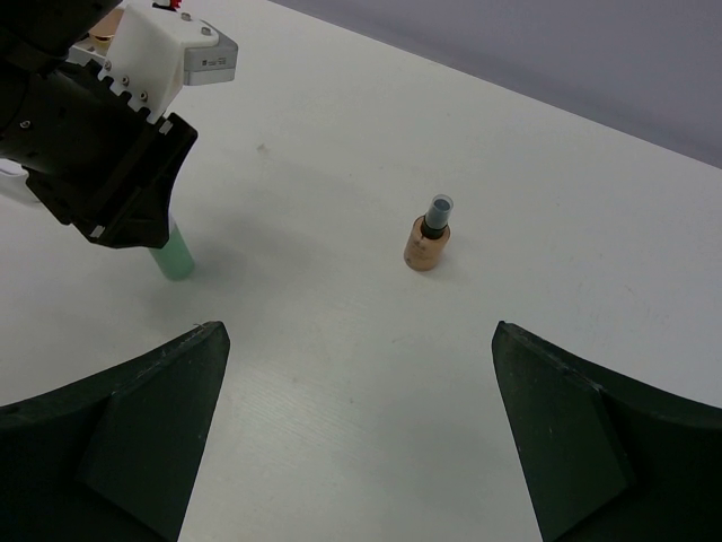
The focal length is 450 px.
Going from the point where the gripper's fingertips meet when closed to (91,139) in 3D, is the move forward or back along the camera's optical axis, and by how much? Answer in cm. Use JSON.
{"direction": "forward", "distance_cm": 10.7}

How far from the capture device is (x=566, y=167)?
0.546 meters

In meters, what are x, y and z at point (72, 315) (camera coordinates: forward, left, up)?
(0.404, 0.261, -0.042)

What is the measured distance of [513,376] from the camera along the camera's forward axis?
0.418 feet

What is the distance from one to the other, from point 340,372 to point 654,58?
20.66 inches

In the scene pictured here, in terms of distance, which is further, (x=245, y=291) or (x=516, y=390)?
(x=245, y=291)

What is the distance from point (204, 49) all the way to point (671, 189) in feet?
1.830

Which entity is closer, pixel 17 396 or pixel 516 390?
pixel 516 390

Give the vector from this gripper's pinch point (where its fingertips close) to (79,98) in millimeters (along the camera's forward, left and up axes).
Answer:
(95, 154, 115)

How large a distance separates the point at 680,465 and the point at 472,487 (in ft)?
1.133

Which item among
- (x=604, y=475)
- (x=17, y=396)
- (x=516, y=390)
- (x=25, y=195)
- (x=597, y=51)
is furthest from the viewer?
(x=597, y=51)

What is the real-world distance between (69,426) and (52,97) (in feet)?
0.742

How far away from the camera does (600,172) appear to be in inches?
21.56

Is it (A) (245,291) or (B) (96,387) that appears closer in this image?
(B) (96,387)

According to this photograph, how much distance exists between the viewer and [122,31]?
10.46 inches

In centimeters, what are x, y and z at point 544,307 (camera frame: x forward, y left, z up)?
(45.1, -19.1, -3.9)

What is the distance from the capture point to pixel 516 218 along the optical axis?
1.646 feet

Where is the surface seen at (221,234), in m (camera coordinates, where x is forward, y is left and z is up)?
(0.458, 0.140, 0.036)

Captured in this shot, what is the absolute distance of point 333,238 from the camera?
468mm

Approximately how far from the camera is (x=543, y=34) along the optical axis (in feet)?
1.848

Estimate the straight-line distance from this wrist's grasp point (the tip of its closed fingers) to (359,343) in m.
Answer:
0.271

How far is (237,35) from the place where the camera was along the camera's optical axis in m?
0.609

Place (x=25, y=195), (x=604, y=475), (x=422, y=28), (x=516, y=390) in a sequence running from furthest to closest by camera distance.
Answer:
(x=422, y=28) > (x=25, y=195) > (x=516, y=390) > (x=604, y=475)

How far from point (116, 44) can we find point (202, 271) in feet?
0.716

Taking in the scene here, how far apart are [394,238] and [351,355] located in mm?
136

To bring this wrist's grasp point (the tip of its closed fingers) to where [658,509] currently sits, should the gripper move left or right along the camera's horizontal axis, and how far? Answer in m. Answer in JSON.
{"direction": "right", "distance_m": 0.045}

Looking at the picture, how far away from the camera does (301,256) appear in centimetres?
45.4
